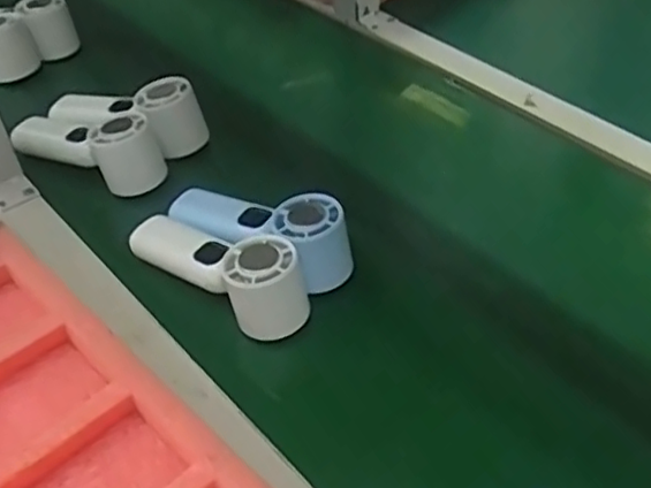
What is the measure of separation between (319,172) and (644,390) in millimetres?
343

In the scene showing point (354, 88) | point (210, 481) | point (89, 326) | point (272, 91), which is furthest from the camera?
point (272, 91)

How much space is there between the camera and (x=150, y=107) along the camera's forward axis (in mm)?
636

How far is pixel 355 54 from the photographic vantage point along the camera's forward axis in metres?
0.92

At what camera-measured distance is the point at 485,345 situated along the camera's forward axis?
24.54 inches

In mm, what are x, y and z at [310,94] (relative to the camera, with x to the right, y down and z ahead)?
(-22, -221, 1078)

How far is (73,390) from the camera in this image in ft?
1.53

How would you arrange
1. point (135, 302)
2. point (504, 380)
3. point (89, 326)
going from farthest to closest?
point (504, 380) → point (135, 302) → point (89, 326)

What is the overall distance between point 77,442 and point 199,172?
305mm

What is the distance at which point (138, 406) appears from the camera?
0.45 meters

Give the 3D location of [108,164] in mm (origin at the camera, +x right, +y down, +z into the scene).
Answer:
(-186, -69, 626)

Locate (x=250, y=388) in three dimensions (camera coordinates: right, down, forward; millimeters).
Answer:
(-58, 112, 562)

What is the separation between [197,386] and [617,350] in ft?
1.19

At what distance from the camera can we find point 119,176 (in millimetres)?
633

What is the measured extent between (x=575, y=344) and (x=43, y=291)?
436mm

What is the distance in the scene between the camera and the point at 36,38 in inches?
31.23

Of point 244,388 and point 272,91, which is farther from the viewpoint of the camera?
point 272,91

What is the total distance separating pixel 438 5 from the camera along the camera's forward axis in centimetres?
96.8

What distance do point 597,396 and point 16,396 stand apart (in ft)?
1.49

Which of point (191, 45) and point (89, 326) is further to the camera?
point (191, 45)

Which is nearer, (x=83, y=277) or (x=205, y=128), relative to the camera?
(x=83, y=277)

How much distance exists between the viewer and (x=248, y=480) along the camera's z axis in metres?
0.40

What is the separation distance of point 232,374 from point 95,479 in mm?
154
